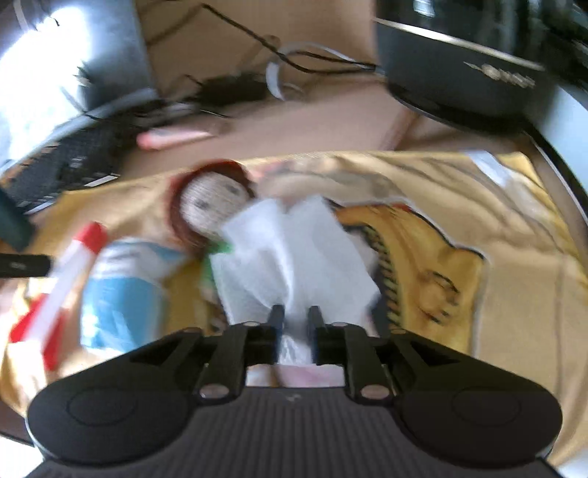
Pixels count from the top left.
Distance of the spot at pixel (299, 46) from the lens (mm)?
The camera is separated from the spot at pixel (299, 46) by 320mm.
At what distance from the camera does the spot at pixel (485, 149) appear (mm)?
Measured from the camera, the spot at pixel (485, 149) is 269mm away.
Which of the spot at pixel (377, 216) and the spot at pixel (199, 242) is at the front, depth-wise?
Comparing the spot at pixel (377, 216) and the spot at pixel (199, 242), the smaller distance from the camera belongs to the spot at pixel (199, 242).
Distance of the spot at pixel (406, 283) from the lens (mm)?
Along the camera's viewing axis, the spot at pixel (406, 283) is 193mm out.
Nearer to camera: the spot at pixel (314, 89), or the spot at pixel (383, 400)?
Weighing the spot at pixel (314, 89) against the spot at pixel (383, 400) for camera distance, the nearer is the spot at pixel (383, 400).
